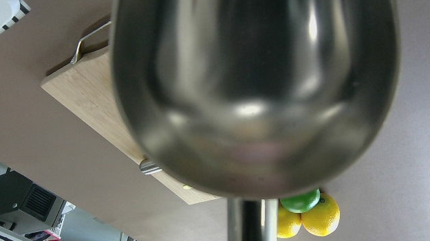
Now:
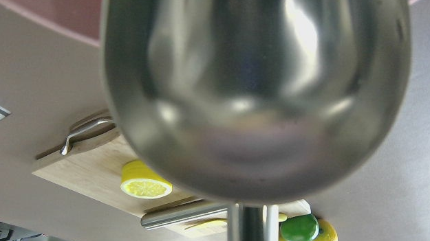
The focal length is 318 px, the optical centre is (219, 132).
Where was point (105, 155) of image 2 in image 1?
hidden
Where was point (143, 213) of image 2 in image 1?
[142, 158]
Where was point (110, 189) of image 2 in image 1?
[113, 117]
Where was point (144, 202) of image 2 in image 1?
hidden
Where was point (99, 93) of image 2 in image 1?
out of view
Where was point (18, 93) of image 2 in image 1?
out of view
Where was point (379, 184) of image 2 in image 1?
[383, 144]
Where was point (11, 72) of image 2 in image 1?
out of view
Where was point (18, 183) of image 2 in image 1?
[27, 110]
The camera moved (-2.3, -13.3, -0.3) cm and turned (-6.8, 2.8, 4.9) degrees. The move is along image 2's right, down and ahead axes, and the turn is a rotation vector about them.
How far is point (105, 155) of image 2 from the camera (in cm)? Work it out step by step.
Same point in image 1: hidden, so can't triangulate
Depth ≈ 34.9 cm
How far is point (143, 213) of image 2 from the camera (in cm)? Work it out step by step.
Same point in image 1: (142, 158)
Lens distortion: small
Without the rotation = (142, 158) rotated by (6.8, -2.8, -4.9) degrees = (127, 128)
Shift in y = 128 − 213 = -85 px
Pixels from centre = 128 − 132 = -4 px
Depth = (focal length × move down − pixels from centre × move ahead) / shift = (318 × (-13.3) − (-4) × (-0.3)) / (-85) = (-4229.4 − 1.2) / (-85) = -4230.6 / (-85) = 49.8 cm
